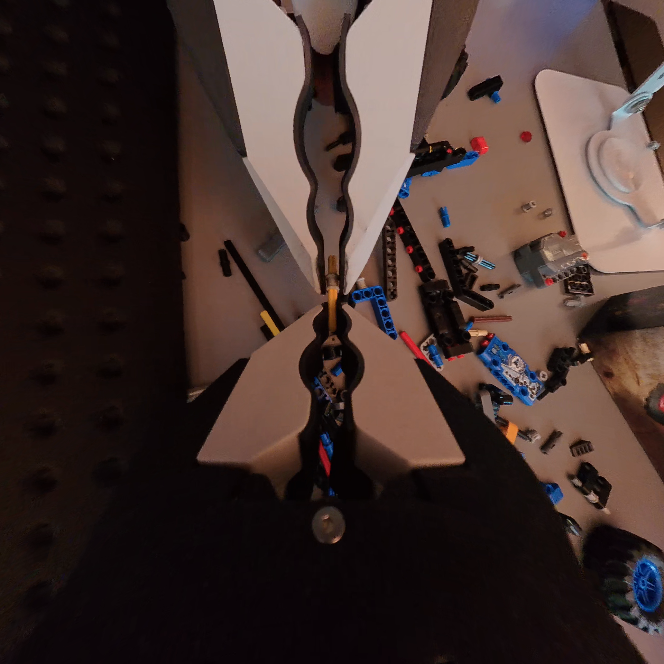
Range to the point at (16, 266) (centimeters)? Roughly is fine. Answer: 12 cm
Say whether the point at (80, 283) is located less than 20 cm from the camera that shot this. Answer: Yep
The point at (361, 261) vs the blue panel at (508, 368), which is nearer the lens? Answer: The point at (361, 261)
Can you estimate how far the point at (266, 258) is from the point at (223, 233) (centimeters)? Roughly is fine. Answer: 3 cm
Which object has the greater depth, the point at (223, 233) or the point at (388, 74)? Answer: The point at (223, 233)
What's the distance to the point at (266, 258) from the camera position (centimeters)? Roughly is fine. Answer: 17 cm
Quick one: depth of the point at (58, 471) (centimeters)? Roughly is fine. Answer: 12 cm
